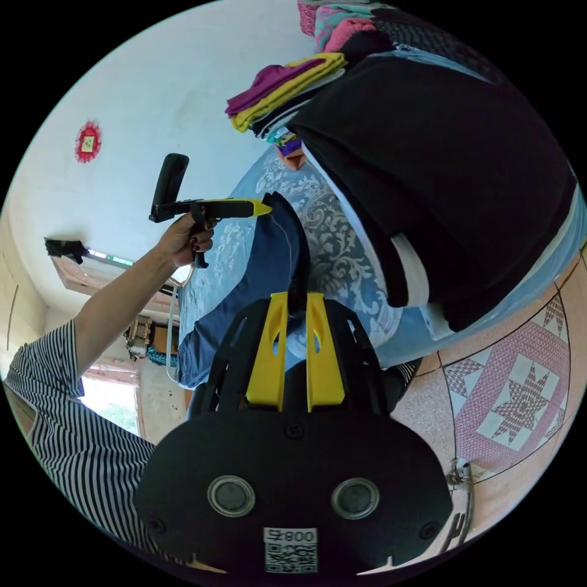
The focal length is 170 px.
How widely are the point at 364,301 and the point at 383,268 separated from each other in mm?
221

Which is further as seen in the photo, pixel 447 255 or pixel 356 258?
pixel 356 258

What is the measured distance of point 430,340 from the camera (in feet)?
0.88

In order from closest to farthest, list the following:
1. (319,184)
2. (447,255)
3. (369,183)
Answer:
(447,255), (369,183), (319,184)

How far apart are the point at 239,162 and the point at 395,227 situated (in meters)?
1.70

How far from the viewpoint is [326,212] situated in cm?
51.1

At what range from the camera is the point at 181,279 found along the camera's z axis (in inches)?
90.44

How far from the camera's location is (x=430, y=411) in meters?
0.81

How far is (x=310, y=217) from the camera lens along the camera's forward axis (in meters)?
0.56

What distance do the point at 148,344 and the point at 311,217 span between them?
4943mm

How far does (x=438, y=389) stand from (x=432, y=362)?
0.19m

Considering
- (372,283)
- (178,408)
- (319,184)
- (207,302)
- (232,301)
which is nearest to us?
(372,283)

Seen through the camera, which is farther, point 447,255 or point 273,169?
point 273,169

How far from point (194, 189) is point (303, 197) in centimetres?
145.5

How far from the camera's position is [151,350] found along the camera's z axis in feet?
11.29

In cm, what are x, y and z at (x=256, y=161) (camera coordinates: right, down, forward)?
(-35.5, -123.1, 122.9)

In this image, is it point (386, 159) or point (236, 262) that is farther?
point (236, 262)

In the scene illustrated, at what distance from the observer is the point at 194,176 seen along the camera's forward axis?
1223 millimetres

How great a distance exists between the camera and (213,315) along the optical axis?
1.05 meters

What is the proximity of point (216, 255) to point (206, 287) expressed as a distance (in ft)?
0.99

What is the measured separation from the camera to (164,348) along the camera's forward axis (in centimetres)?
366.7

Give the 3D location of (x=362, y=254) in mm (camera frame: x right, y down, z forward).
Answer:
(161, -111, 396)

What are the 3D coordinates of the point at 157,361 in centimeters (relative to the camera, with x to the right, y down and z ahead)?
(-410.3, 183.8, 392.6)
